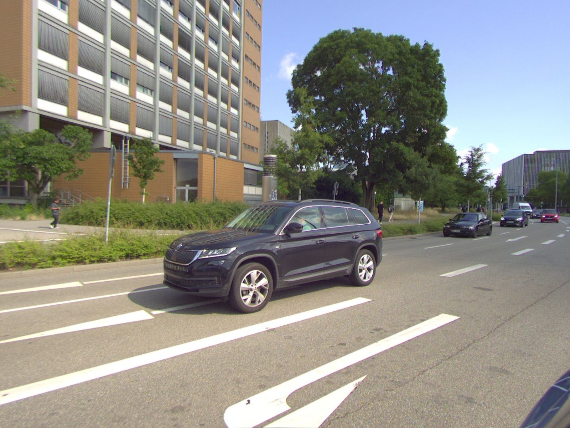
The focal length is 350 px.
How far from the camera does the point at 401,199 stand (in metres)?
49.0

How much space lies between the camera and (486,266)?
9.35m

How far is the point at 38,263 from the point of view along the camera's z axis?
8.32m

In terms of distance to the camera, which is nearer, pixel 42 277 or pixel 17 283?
pixel 17 283

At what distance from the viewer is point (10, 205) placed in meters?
26.4

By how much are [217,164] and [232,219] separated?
22394mm

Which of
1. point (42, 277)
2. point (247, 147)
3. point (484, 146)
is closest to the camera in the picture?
point (42, 277)

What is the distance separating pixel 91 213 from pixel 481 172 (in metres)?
30.1

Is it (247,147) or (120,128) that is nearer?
(120,128)

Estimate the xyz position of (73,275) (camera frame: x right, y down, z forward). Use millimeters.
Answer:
(-4732, 1320, 7850)

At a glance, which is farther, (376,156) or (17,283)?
(376,156)

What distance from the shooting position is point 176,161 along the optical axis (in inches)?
1087

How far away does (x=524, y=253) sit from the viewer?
40.4 ft

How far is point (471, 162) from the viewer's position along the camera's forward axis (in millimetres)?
31732

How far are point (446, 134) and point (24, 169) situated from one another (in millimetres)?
35547

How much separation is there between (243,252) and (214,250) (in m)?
0.42

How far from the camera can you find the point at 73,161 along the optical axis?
2452cm

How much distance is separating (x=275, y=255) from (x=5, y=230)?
53.2ft

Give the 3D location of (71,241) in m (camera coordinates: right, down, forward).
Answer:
(-5.49, 0.69, 9.02)

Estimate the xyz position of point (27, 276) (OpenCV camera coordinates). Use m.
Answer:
(-5.73, 1.33, 7.80)

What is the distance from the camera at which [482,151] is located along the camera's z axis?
30800 millimetres

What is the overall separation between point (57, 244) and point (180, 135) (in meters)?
36.7

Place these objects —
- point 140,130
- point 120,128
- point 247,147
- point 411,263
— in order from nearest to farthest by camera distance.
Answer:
point 411,263, point 120,128, point 140,130, point 247,147
